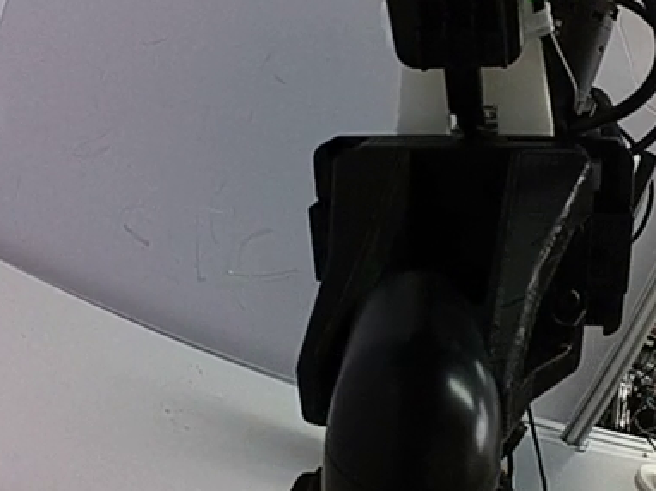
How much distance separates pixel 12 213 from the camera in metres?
0.803

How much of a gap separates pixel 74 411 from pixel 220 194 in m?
0.343

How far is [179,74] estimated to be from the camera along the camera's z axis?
2.413 feet

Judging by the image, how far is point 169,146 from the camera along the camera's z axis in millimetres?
765

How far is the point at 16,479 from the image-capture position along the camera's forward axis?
1.541 feet

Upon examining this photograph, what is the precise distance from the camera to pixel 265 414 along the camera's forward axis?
72.8 centimetres

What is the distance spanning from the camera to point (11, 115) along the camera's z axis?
0.760 m

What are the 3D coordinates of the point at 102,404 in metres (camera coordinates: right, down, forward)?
(-0.259, 0.182, 0.623)

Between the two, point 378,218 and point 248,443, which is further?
point 248,443

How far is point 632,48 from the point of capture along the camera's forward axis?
69.5cm

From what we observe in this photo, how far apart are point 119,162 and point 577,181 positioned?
2.413 feet

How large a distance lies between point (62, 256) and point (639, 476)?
97.1cm

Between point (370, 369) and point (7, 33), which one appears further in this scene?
point (7, 33)

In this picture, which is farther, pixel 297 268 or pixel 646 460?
pixel 646 460

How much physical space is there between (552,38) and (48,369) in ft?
2.099

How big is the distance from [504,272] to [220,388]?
67.6cm

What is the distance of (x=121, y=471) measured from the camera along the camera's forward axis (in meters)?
0.541

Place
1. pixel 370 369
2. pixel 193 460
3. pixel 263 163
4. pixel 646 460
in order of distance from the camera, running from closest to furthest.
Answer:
pixel 370 369 → pixel 193 460 → pixel 263 163 → pixel 646 460

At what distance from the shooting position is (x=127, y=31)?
2.361 feet

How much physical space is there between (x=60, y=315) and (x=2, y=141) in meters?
0.272

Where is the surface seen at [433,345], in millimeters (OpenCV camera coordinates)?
(14, 14, 78)

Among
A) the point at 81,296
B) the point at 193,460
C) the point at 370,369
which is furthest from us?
the point at 81,296

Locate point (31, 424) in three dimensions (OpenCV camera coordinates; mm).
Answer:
(-311, 190, 543)
